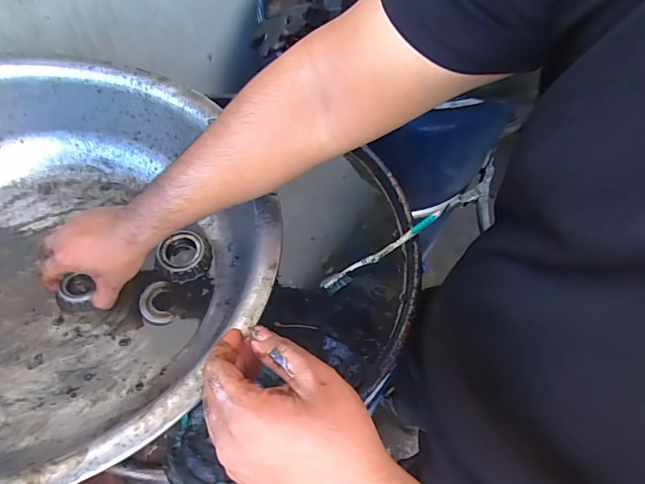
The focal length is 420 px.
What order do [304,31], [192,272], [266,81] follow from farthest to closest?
[304,31] > [192,272] > [266,81]

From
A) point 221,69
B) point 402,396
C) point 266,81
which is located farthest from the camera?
point 221,69

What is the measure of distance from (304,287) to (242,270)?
0.090 metres

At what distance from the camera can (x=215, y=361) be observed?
0.856 ft

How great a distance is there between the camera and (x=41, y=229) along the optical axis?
1.760ft

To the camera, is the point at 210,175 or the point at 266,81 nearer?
the point at 266,81

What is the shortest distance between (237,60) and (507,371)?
86.0cm

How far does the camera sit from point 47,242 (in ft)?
1.493

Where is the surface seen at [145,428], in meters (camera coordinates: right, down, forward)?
(-0.130, 0.138, 0.300)

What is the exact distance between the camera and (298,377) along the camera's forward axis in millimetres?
251

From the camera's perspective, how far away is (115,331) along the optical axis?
0.480 metres

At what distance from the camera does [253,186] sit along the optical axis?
0.392 meters

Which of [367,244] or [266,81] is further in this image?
[367,244]

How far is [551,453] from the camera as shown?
0.278 metres

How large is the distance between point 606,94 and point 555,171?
0.048 m

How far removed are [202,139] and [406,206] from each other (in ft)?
1.012

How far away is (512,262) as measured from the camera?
0.306 m

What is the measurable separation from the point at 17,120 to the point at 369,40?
1.663 feet

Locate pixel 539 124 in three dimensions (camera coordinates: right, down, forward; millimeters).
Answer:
(126, -69, 258)

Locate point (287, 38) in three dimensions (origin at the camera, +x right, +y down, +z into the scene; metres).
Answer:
(-0.062, -0.349, 0.718)

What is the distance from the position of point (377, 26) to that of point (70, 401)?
45.9 centimetres

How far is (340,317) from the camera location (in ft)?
1.695

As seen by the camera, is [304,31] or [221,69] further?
[221,69]
